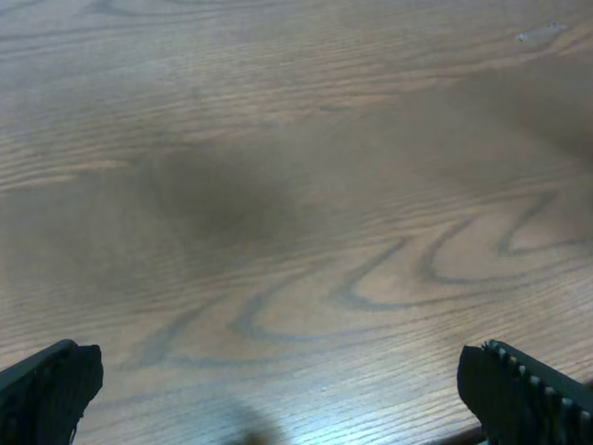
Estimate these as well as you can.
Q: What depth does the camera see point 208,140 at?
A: About 18.9 in.
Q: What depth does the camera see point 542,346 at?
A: About 16.8 in.
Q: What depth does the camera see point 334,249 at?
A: About 17.5 in.
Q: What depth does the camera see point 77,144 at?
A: About 18.3 in.
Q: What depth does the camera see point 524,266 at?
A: About 17.9 in.
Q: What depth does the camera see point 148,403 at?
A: About 15.0 in.
